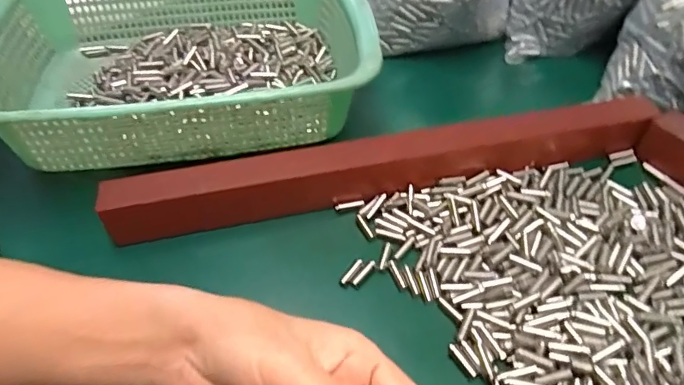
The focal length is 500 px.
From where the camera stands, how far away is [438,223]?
1.131 feet

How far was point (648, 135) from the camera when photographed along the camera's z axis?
369 mm

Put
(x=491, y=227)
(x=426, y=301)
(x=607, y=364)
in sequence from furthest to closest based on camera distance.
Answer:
1. (x=491, y=227)
2. (x=426, y=301)
3. (x=607, y=364)

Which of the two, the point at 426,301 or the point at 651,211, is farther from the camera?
the point at 651,211

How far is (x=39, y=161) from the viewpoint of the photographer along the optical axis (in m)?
0.355

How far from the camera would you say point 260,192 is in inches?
13.10

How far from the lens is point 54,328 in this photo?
0.242 meters

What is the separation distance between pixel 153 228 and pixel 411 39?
28.9 cm

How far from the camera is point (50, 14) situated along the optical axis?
45.5 centimetres

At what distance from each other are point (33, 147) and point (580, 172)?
38.8 cm

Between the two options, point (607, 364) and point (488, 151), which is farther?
point (488, 151)

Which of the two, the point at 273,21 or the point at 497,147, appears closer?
the point at 497,147

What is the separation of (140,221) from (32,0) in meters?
0.259

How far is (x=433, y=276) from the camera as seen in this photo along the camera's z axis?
317 mm

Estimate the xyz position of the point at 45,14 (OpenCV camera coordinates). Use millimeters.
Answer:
(-264, -158, 452)

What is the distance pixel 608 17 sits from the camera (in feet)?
1.460

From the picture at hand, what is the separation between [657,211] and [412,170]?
170 mm

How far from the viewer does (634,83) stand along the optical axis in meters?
0.410

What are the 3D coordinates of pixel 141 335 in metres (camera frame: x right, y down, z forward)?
(-0.093, 0.066, 0.234)

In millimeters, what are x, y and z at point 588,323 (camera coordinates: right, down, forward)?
(138, 74, 280)

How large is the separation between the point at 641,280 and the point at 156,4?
0.571 m

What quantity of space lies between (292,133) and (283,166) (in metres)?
0.052

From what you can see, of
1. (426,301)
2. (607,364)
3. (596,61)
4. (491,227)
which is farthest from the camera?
(596,61)
